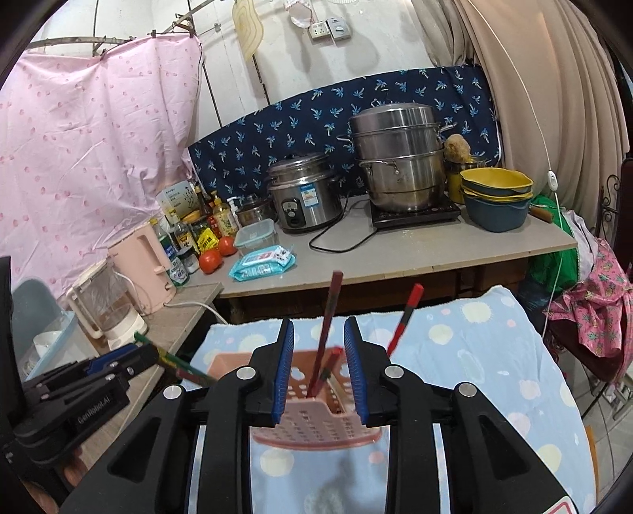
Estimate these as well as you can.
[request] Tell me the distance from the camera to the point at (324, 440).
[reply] ~24.8 cm
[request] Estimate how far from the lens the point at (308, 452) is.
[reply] ~25.8 cm
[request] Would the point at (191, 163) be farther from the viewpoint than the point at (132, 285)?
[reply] yep
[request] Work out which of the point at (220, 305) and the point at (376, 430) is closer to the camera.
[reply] the point at (376, 430)
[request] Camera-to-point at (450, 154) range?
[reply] ~68.0 cm
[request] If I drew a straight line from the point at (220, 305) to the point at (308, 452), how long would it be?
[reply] ~53.5 cm
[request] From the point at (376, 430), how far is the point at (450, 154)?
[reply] ~81.2 cm
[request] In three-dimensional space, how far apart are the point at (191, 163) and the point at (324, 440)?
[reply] ~129.1 cm
